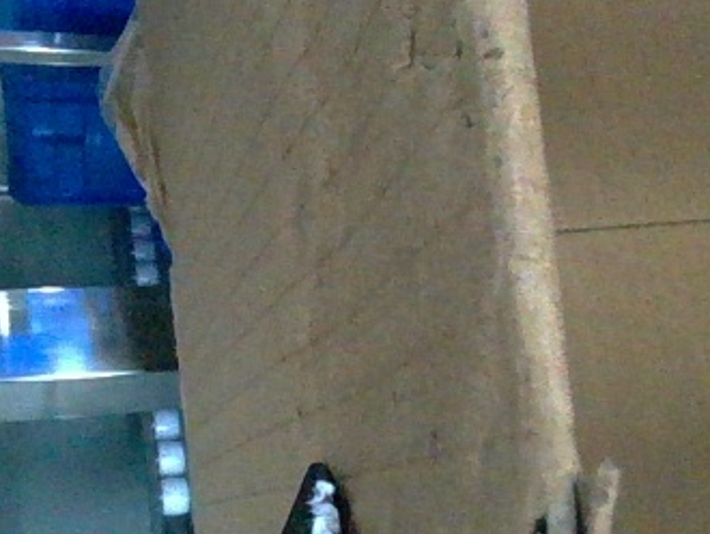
- Can you tell me which is farther away, the point at (272, 121) or the point at (347, 205)? Answer in a sentence.
- As for the point at (272, 121) and the point at (347, 205), the farther away is the point at (272, 121).
- Is the point at (306, 225) nearer the camera than the point at (239, 184) is? Reply YES or NO.
- YES
- Based on this photo, what's the distance between the point at (588, 67) and the point at (347, 205), in millimeters? Answer in a sentence.
- The distance from the point at (588, 67) to the point at (347, 205) is 258 mm.
- What's the distance between the point at (306, 225) and the point at (239, 184), in millimeters? Answer in a sentence.
- The vector from the point at (306, 225) to the point at (239, 184) has a length of 28 mm.
- Say how far the point at (293, 302) is from the point at (521, 199). Give it in millimeters. Answer in a sentence.
- A straight line from the point at (293, 302) to the point at (521, 199) would be 52 mm long.
- I want to know how far the point at (521, 199) is from the camera. Give it in millimeters. Answer in a sentence.
- The picture puts the point at (521, 199) at a depth of 62 mm.
